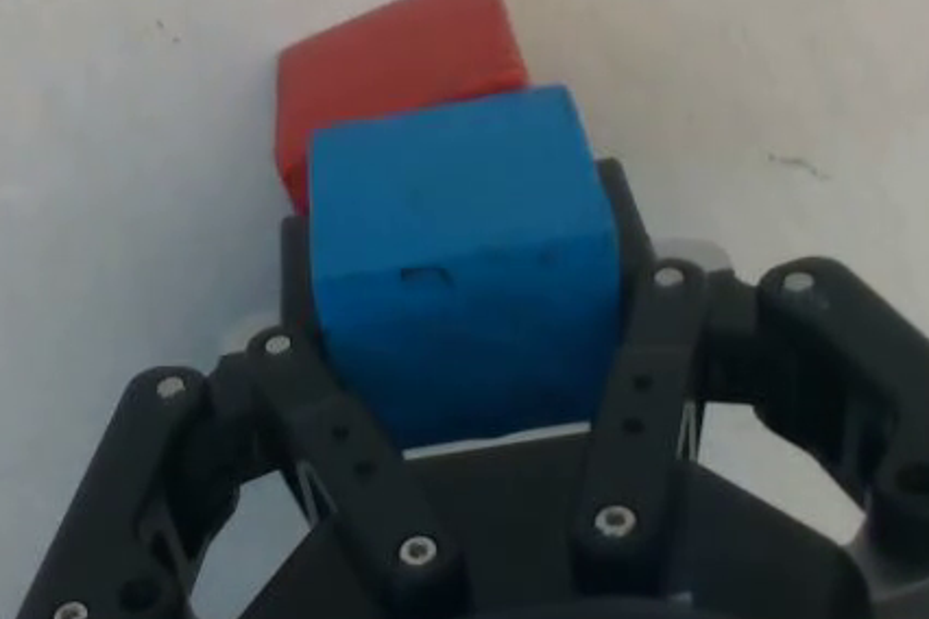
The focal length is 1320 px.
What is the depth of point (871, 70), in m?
0.299
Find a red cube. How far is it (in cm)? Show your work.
Location: (395, 59)
Endpoints: (276, 142), (507, 10)
Size in the image = √((507 − 276)² + (142 − 10)²) = 266 px
Real size ≈ 5.3 cm
Depth = focal length × real size ÷ size in the image = 1320 × 5.3 ÷ 266 = 26.3 cm
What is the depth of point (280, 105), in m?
0.275
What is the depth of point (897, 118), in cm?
30.7
